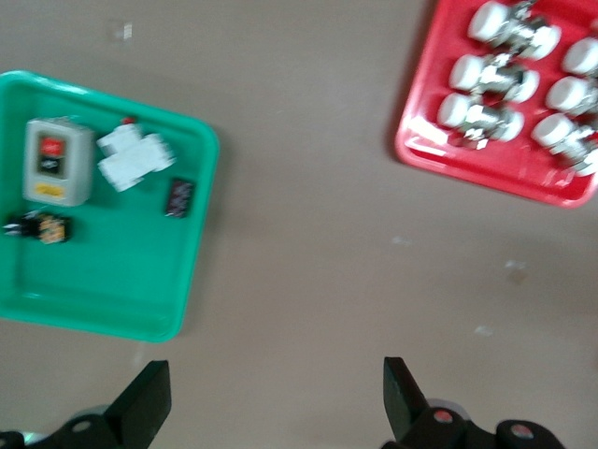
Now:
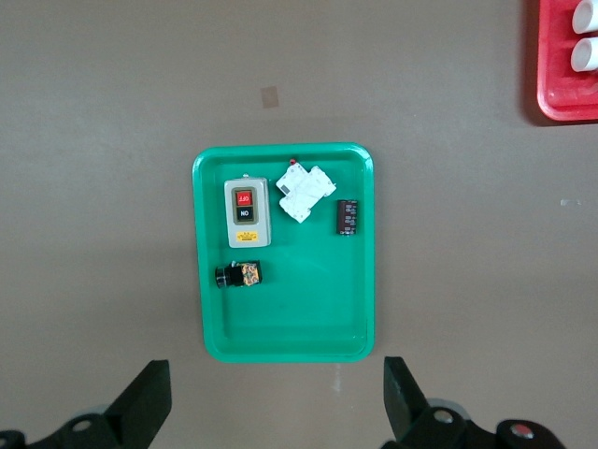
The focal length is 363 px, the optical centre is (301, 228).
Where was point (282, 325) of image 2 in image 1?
[87, 290]
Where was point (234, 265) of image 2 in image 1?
[31, 217]
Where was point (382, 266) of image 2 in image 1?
[209, 255]
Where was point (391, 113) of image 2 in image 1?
[255, 101]
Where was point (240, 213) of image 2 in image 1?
[43, 163]
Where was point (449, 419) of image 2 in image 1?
on the gripper
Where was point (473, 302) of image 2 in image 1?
[289, 309]
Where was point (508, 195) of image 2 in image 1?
[349, 219]
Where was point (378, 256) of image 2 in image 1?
[207, 245]
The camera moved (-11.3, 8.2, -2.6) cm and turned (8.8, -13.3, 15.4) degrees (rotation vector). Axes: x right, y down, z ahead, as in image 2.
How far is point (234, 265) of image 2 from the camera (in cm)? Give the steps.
Same point in image 1: (31, 217)
Lens distortion: small
Corrected for the turn = (31, 217) rotated by (-8.8, 13.3, -15.4) degrees = (153, 325)
Shift in x = 153 - 234 = -81 px
Pixels from centre = 153 - 301 = -148 px
Depth = (focal length × move right - pixels from centre × move ahead) / shift = (363 × (-11.3) - (-148) × (-2.6)) / (-81) = (-4101.9 - 384.8) / (-81) = -4486.7 / (-81) = 55.4 cm
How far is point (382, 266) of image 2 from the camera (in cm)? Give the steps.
Same point in image 1: (209, 255)
Lens distortion: small
Corrected for the turn = (209, 255) rotated by (-8.8, 13.3, -15.4) degrees = (311, 323)
Shift in x = 311 - 382 = -71 px
Pixels from centre = 311 - 301 = 10 px
Depth = (focal length × move right - pixels from centre × move ahead) / shift = (363 × (-11.3) - 10 × (-2.6)) / (-71) = (-4101.9 - (-26)) / (-71) = -4075.9 / (-71) = 57.4 cm
